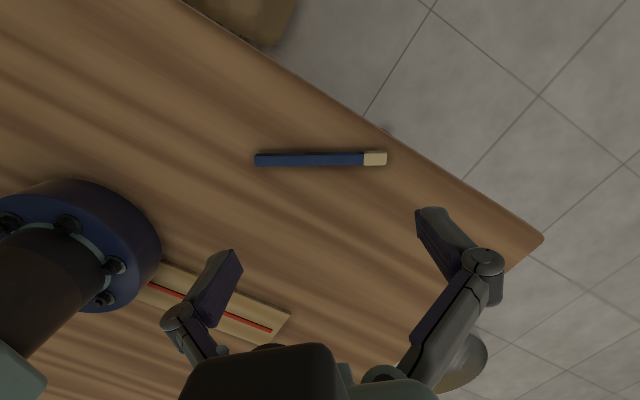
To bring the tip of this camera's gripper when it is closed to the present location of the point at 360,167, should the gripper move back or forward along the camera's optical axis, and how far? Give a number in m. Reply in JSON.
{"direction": "forward", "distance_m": 0.147}

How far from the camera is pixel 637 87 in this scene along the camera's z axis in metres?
0.876

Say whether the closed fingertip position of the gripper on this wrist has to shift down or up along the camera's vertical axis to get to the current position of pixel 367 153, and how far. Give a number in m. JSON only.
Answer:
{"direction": "up", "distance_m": 0.069}

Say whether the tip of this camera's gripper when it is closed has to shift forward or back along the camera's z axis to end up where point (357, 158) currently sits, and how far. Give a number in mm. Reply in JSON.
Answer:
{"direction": "forward", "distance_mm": 130}

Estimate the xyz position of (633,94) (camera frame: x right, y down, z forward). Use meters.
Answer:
(1.117, -0.376, 0.886)

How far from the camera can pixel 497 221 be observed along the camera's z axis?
301 millimetres

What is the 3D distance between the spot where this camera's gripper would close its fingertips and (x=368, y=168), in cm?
16.6

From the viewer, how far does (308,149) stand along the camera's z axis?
26.7 cm

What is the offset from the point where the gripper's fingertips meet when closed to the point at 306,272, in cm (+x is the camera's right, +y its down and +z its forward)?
(-2.0, 7.9, 21.5)

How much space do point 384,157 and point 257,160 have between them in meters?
0.132

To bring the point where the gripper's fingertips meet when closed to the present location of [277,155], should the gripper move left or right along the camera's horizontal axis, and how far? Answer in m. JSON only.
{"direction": "left", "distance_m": 0.046}

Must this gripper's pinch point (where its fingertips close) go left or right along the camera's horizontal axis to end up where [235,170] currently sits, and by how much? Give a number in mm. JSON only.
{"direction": "left", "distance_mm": 97}

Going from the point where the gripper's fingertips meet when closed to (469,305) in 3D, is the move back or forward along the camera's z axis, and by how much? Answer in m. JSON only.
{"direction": "back", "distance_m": 0.057}

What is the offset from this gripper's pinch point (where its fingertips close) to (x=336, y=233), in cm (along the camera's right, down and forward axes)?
(1.9, 2.1, 18.6)

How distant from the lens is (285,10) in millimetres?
685

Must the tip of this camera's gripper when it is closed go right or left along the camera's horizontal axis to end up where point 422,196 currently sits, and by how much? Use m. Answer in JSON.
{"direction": "right", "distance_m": 0.117}

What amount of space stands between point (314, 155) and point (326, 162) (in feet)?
0.048

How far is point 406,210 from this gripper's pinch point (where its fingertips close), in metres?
0.198

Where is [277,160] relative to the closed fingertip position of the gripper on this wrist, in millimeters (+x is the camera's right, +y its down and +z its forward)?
(-46, -62, 133)
